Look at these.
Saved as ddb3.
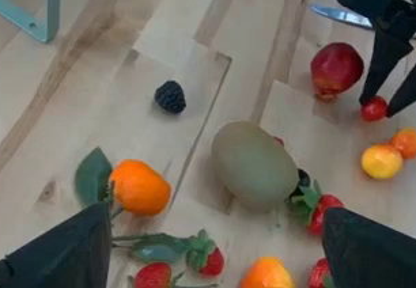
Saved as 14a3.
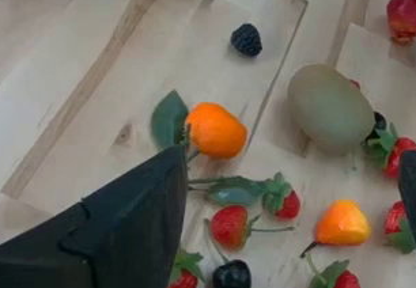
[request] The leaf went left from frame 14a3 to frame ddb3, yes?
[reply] yes
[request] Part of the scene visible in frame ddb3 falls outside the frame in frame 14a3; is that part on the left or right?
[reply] right
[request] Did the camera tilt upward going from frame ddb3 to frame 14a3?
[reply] no
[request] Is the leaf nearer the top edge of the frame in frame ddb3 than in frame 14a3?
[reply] no
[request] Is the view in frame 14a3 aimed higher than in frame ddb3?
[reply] no
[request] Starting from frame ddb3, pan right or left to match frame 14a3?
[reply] left
